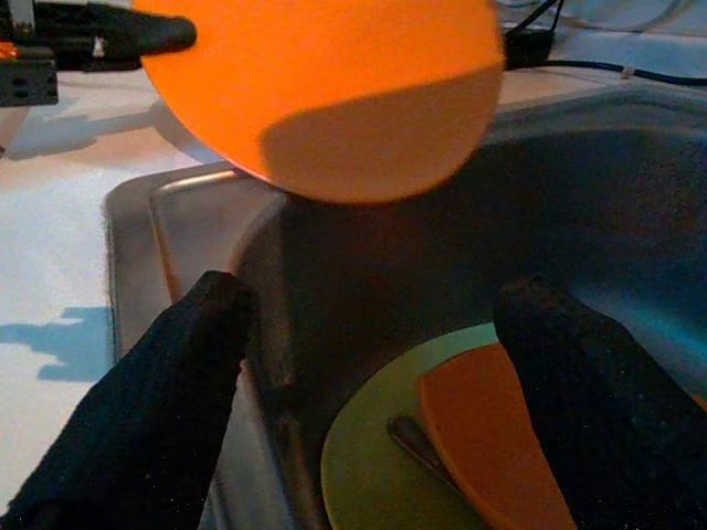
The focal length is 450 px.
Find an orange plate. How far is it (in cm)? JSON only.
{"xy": [339, 99], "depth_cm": 25.1}
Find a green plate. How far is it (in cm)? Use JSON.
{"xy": [373, 486], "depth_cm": 26.4}
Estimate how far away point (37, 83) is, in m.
0.225
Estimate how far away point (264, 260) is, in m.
0.224
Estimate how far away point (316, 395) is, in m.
0.295
